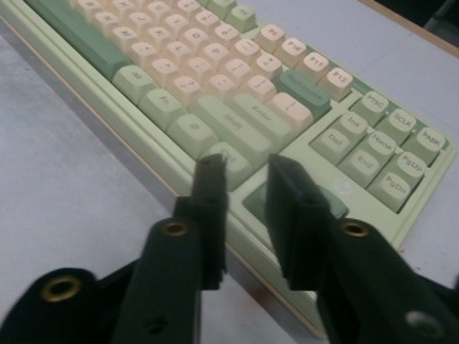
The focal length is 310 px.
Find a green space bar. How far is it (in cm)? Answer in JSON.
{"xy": [86, 39], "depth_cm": 18.2}
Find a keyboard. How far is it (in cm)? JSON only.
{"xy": [202, 83], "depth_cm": 18.3}
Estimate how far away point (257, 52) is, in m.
0.203
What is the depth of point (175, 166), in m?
0.152
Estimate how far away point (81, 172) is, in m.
0.161
